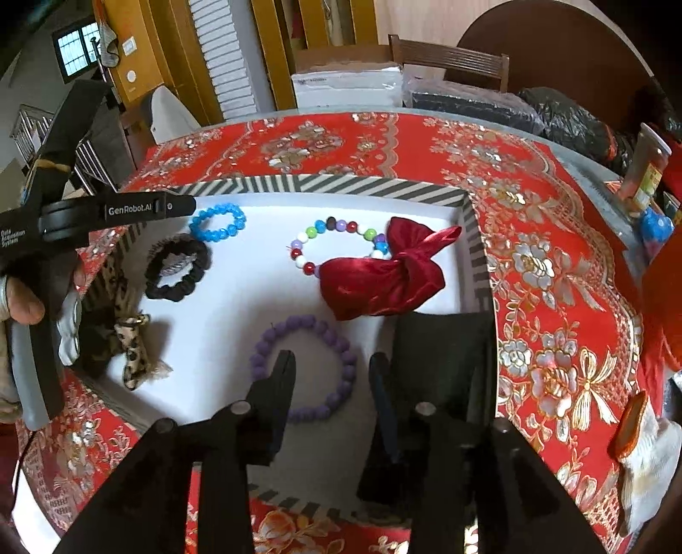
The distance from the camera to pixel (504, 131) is 33.7cm.
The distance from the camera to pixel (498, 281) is 17.4cm.
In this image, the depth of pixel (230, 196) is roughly 24.8cm.
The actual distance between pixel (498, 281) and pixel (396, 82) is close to 50.7cm.
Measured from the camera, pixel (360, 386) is 14.5cm away.
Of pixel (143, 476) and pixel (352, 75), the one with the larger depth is pixel (352, 75).
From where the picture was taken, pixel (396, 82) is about 41.8cm away.
